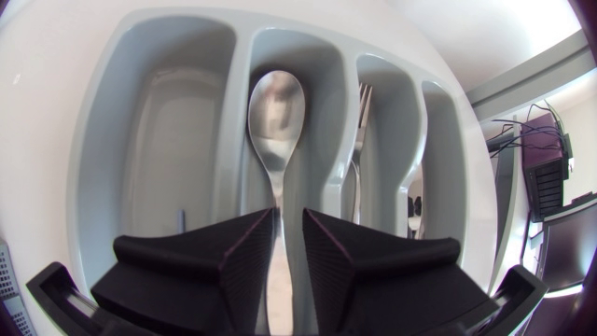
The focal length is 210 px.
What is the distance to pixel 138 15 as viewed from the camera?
8.4 centimetres

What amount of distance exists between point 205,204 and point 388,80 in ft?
0.522

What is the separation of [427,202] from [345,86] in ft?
0.468

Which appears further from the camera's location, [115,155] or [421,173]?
[421,173]

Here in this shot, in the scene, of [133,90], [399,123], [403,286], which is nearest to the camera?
[403,286]

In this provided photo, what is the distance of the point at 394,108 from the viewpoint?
0.491ft

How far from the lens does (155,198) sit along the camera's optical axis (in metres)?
0.121

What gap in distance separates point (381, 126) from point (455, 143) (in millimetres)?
80

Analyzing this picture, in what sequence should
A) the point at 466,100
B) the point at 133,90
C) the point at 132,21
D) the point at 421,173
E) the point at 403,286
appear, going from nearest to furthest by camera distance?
the point at 403,286
the point at 132,21
the point at 133,90
the point at 421,173
the point at 466,100

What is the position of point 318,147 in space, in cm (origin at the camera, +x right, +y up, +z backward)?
(1.8, 0.7, -13.6)

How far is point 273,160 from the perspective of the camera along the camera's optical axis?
140 mm

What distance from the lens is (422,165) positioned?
0.183m

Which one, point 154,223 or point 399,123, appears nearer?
point 154,223

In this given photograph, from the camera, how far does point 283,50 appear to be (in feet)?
0.401

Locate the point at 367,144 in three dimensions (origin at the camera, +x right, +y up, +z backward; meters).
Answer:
(0.063, 0.010, -0.167)

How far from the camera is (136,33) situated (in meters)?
0.087

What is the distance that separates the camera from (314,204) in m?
0.134

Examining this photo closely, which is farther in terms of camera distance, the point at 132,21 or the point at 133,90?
the point at 133,90

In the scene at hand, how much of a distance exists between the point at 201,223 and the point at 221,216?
5.5 centimetres

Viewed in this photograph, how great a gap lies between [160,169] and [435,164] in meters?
0.233

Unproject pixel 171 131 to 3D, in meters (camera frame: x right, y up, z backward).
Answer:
(-0.083, 0.018, -0.132)

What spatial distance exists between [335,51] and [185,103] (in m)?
0.110

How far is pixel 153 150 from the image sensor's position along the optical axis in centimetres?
12.6
